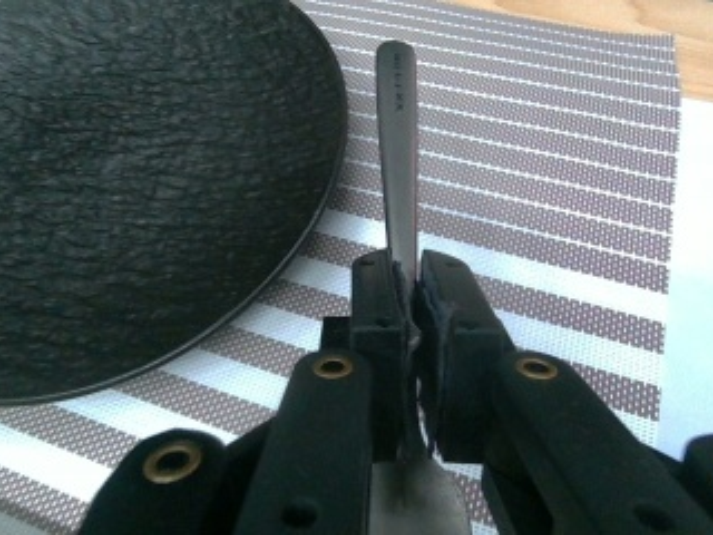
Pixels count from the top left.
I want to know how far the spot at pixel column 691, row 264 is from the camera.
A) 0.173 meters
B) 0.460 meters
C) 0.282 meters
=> A
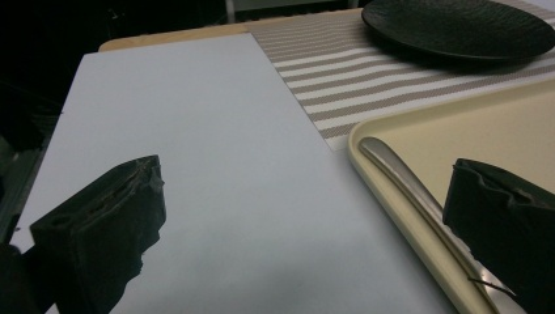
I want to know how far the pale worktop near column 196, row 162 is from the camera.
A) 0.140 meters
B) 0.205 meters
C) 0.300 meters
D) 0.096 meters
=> B
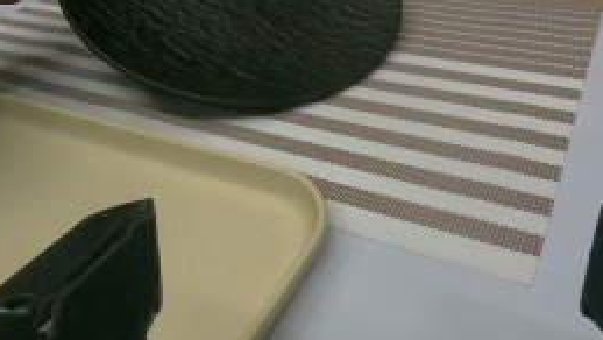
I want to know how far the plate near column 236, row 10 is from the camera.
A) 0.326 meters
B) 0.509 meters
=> A
